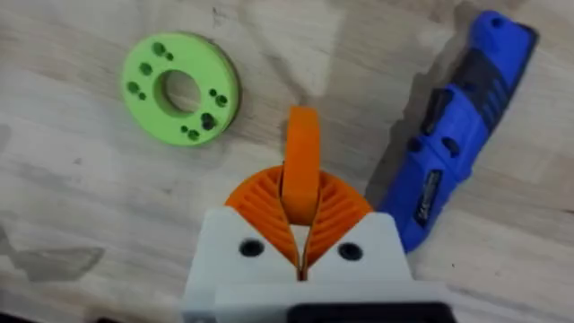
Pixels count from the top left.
Q: open gripper how much for the green disc (millimeters)? Answer in JSON.
A: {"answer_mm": 90}
Q: What is the depth value of the green disc (millimeters)? Answer in JSON.
A: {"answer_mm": 244}
